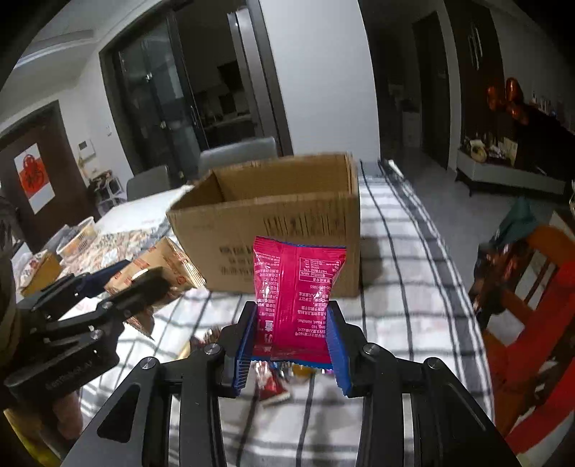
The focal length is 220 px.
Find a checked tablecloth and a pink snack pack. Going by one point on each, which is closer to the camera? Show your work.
Checked tablecloth: at (395, 252), depth ≈ 33.1 cm
Pink snack pack: at (298, 287), depth ≈ 11.5 cm
Compare the depths: 11.5 < 33.1
Closer: pink snack pack
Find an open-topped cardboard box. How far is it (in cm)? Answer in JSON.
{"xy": [273, 223], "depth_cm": 22.2}
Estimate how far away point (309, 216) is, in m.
0.209
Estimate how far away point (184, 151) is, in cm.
162.5
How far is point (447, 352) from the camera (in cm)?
18.9
